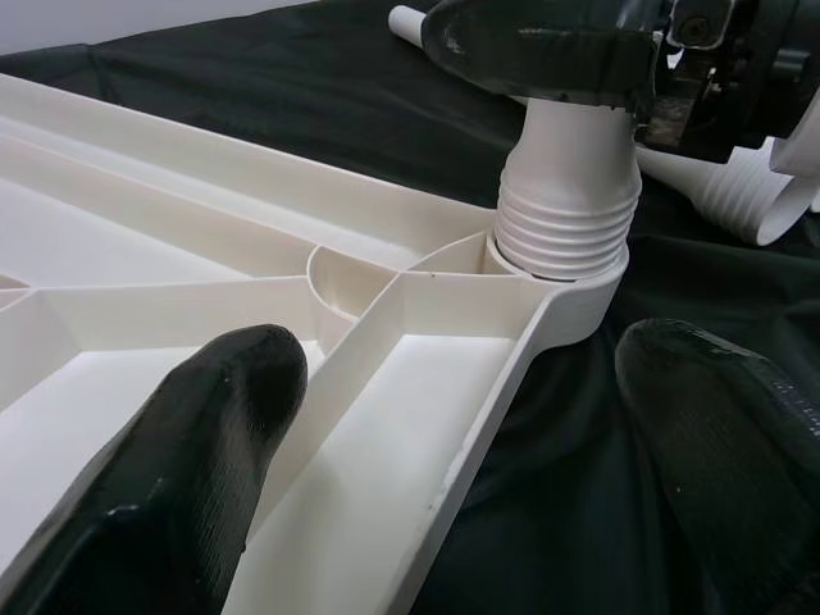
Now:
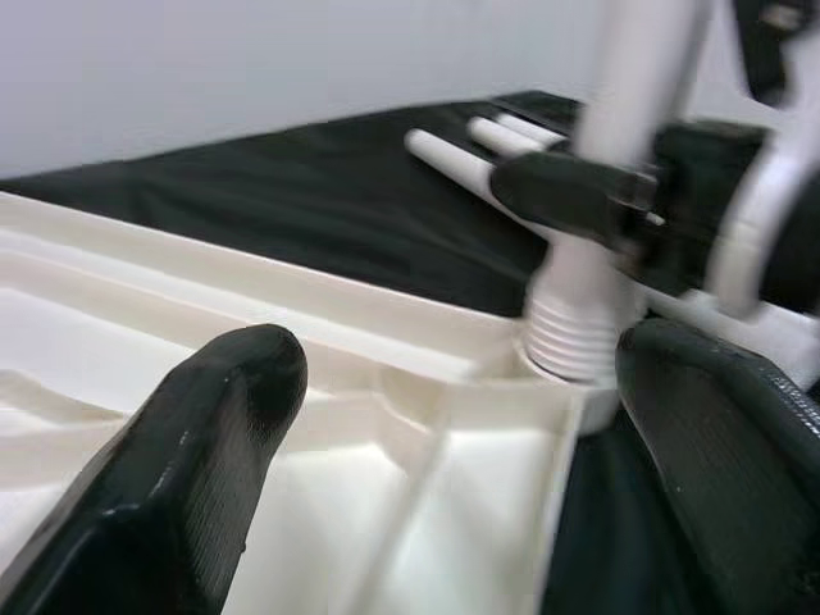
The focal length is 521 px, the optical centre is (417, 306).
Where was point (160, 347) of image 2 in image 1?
[90, 226]
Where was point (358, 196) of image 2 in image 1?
[330, 78]
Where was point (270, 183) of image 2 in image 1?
[235, 65]
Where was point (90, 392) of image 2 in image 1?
[9, 270]
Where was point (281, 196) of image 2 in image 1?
[245, 78]
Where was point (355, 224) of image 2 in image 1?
[323, 106]
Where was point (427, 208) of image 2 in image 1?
[405, 89]
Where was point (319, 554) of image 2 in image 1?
hidden
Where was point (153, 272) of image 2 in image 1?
[91, 151]
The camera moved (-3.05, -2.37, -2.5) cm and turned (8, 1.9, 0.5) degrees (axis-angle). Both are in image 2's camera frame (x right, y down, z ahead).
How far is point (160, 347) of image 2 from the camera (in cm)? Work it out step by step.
Same point in image 1: (90, 226)
Lens distortion: small
Corrected for the turn = (90, 226) rotated by (-8, -1.9, -0.5) degrees = (69, 301)
Parallax in x = 69 - 160 = -91 px
Pixels from centre = 69 - 417 = -348 px
Depth = (focal length * move right - pixels from centre * move ahead) / parallax = (521 * (-3.05) - (-348) * (-2.5)) / (-91) = (-1589.05 - 870) / (-91) = -2459.05 / (-91) = 27.0 cm
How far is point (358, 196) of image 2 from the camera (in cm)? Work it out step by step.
Same point in image 1: (330, 78)
Lens distortion: small
Corrected for the turn = (330, 78) rotated by (-8, -1.9, -0.5) degrees = (315, 160)
Parallax in x = 315 - 358 = -43 px
Pixels from centre = 315 - 417 = -102 px
Depth = (focal length * move right - pixels from centre * move ahead) / parallax = (521 * (-3.05) - (-102) * (-2.5)) / (-43) = (-1589.05 - 255) / (-43) = -1844.05 / (-43) = 42.9 cm
